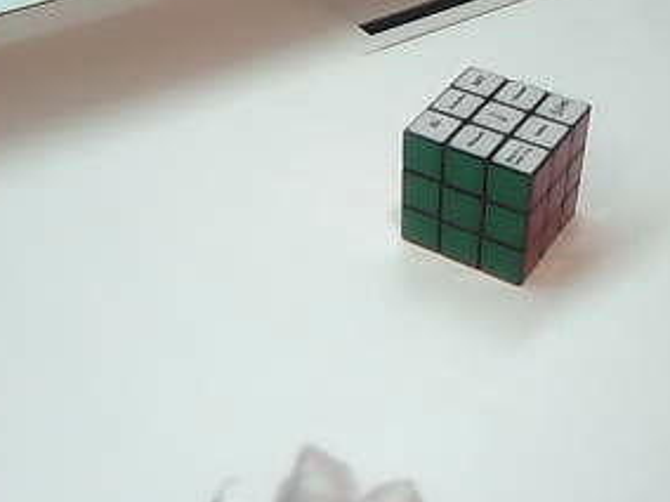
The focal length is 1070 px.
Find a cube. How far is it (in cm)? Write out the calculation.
Location: (496, 149)
Endpoints: (460, 260), (520, 81)
Size in the image = sqrt((520 - 460)^2 + (260 - 81)^2) = 189 px
True size: about 7.8 cm
Distance from the camera = focal length * true size / size in the image = 1070 * 7.8 / 189 = 44.2 cm
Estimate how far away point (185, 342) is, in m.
0.410
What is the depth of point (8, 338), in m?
0.414
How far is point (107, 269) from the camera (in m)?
0.443
